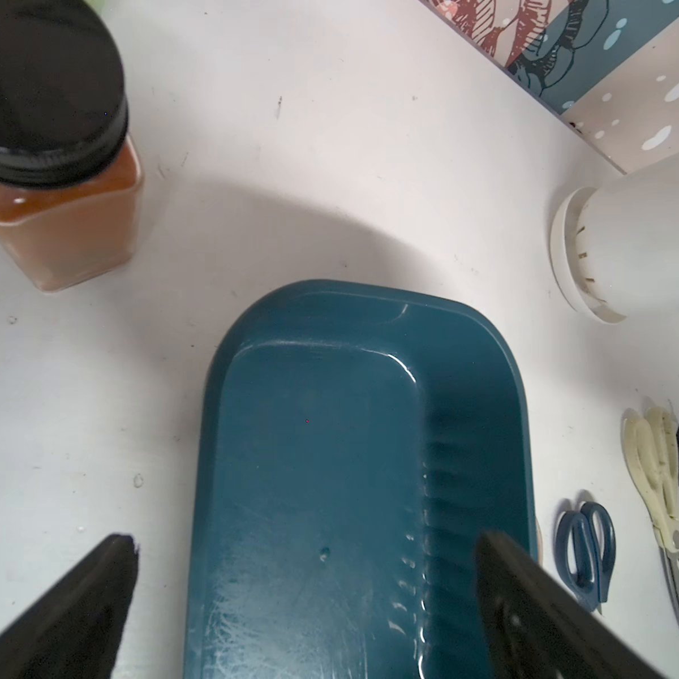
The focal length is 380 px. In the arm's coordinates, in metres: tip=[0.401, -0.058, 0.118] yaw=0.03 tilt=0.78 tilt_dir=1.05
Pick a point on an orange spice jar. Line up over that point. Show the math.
Orange spice jar: at (5, 72)
Where the gripper would land: (208, 476)
Error right in the picture ≈ -0.070 m
Error up in the picture ≈ 0.096 m
Picture right, in the arm's axes = (cos(yaw), sin(yaw)) = (cos(0.03), sin(0.03)) = (1.000, 0.030)
Picture up, in the arm's axes = (-sin(yaw), cos(yaw)) = (-0.030, 1.000)
Move = error right · picture right + error up · picture up = -0.070 · (1.000, 0.030) + 0.096 · (-0.030, 1.000) = (-0.073, 0.094) m
New position = tip + move = (0.401, -0.058) + (-0.073, 0.094) = (0.328, 0.036) m
Length of the move = √((-0.073)² + 0.094²) = 0.119 m
Lined up already (within 0.02 m)? 0.119 ≥ 0.02, so no
